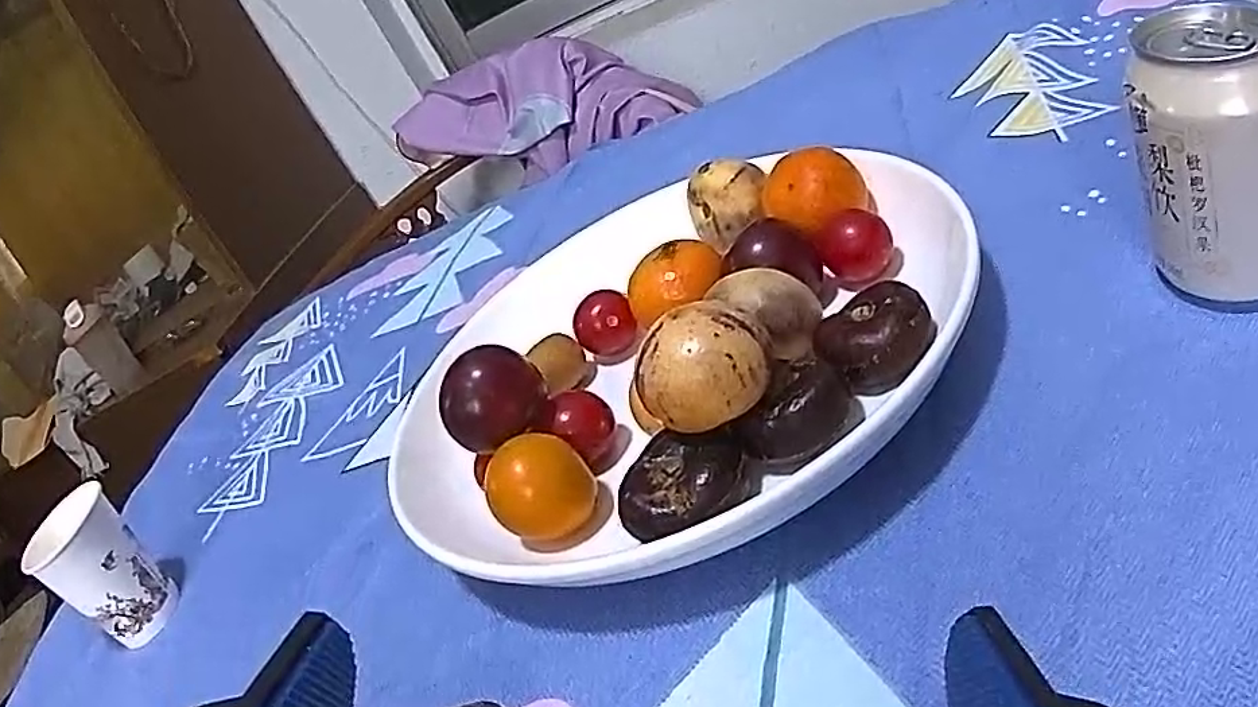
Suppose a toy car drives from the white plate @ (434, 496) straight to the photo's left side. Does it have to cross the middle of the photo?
no
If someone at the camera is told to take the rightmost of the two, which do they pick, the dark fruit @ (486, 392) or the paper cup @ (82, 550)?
the dark fruit
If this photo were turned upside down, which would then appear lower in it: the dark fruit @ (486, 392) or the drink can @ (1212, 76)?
the drink can
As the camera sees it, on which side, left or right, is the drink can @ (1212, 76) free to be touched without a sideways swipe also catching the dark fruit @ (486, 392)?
right
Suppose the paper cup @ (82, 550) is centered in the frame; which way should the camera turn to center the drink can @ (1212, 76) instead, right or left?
right
